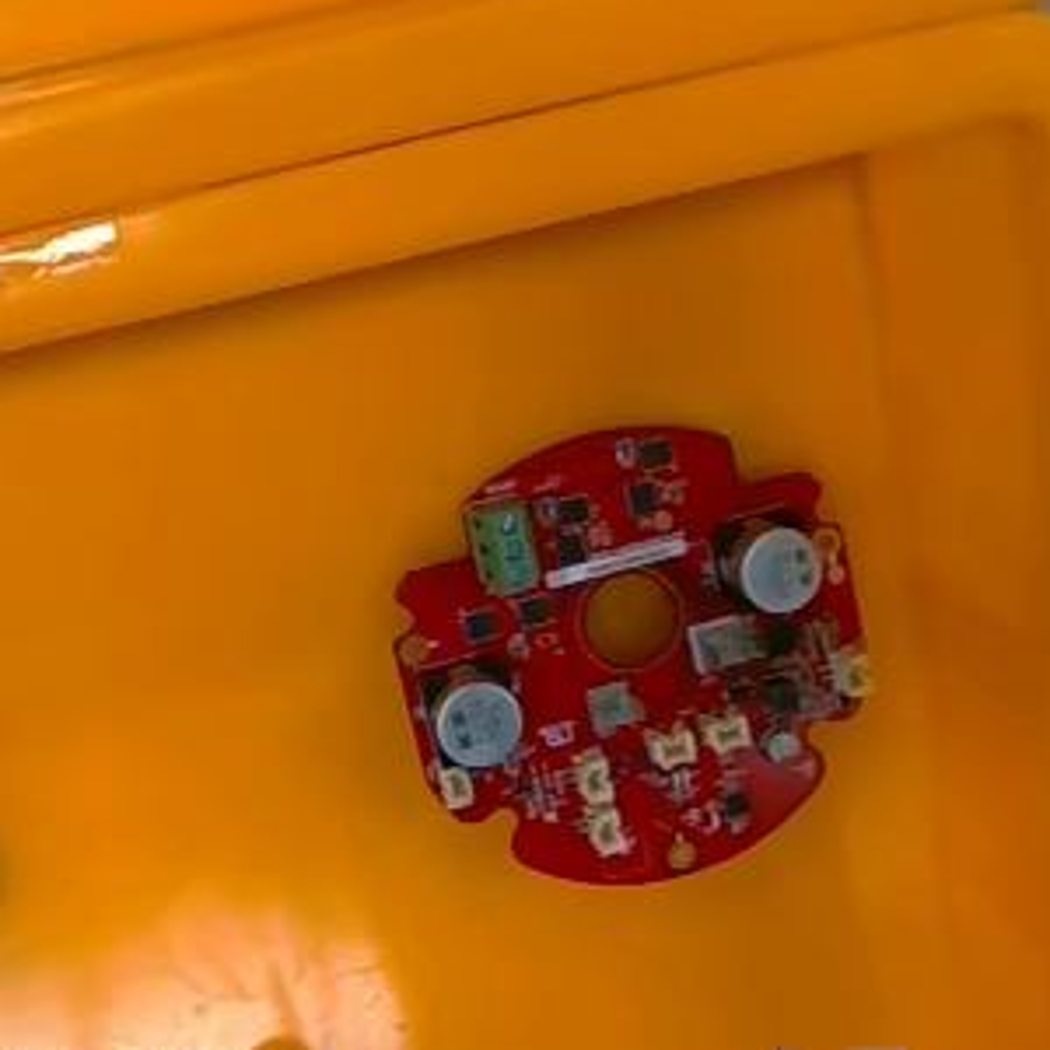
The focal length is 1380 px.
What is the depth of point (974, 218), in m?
0.227
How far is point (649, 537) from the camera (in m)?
0.269
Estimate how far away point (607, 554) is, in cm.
26.7
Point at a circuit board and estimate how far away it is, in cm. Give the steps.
Position in the image: (512, 670)
Endpoints: (406, 705), (855, 610)
Size in pixels = √((855 − 406)² + (705 − 610)²) = 459 px
Physical size ≈ 9.2 cm
Depth = focal length × physical size / size in pixels = 1380 × 9.2 / 459 = 27.7 cm
